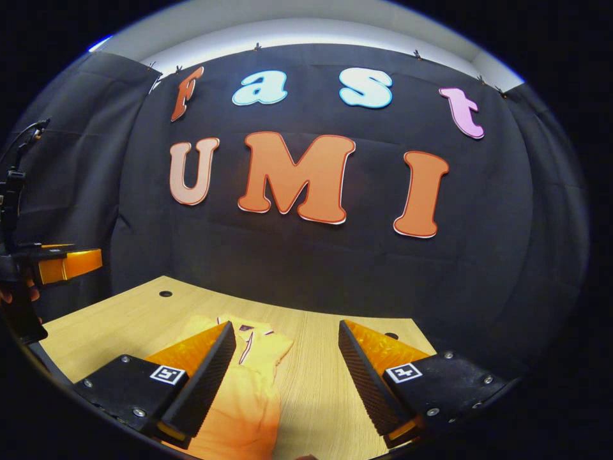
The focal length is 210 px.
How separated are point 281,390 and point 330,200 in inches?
21.93

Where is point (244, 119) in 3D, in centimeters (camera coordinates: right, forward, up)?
(-19.5, 58.1, 42.6)

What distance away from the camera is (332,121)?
547mm

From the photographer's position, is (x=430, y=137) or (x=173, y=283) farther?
(x=173, y=283)

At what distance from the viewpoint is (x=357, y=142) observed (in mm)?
550

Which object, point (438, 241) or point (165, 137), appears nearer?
point (438, 241)

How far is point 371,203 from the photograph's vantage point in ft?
1.904

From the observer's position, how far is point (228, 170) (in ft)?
2.043

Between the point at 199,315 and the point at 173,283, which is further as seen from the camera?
the point at 173,283

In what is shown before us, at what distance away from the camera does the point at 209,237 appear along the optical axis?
26.84 inches

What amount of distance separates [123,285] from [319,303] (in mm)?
930

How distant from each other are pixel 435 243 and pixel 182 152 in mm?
987

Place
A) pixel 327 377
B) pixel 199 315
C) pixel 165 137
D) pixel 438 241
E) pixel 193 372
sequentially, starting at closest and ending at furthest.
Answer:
1. pixel 193 372
2. pixel 327 377
3. pixel 199 315
4. pixel 438 241
5. pixel 165 137

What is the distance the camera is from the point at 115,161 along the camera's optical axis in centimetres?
57.1

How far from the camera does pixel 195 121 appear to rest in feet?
2.005

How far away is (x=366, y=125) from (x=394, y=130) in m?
0.089

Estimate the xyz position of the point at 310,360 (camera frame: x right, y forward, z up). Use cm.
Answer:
(2.0, 40.0, -35.2)

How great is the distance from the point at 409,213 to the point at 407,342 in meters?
0.445

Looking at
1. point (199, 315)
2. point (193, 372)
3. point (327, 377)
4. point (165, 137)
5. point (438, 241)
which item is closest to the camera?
point (193, 372)

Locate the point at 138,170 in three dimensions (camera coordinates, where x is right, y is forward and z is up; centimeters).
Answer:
(-71.9, 63.7, 30.8)

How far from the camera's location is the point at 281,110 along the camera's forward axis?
55.9 centimetres

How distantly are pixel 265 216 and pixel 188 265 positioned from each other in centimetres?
41.8

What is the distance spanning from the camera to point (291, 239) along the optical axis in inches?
25.06
